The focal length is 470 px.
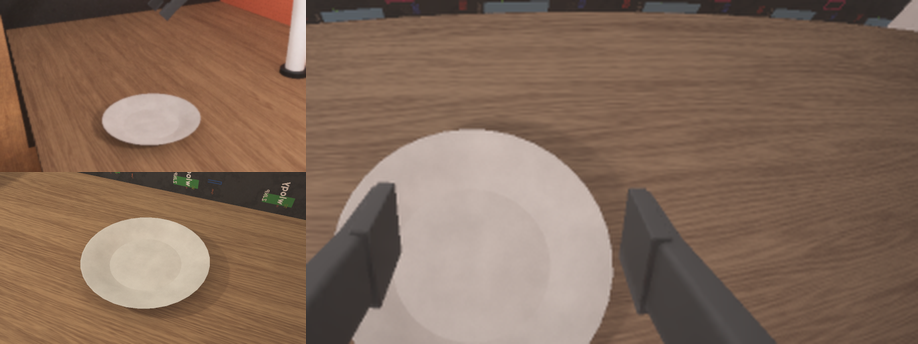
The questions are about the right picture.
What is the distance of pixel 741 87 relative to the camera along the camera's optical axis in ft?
1.78

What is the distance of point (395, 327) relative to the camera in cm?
35.8

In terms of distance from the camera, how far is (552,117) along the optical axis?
470 mm

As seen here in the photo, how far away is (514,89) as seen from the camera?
47.1 cm

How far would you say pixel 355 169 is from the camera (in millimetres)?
402

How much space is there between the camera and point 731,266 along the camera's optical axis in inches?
18.15

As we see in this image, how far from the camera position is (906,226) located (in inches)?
21.10

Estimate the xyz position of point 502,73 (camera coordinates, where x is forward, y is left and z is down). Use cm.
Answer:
(47.5, 11.3, -10.3)

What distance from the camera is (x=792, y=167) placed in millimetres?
519

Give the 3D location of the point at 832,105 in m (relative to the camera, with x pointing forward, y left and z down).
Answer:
(0.569, -0.289, -0.077)

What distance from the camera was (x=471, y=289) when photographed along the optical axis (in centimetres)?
39.1

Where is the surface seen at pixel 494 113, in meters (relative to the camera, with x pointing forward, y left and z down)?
(0.457, 0.116, -0.058)
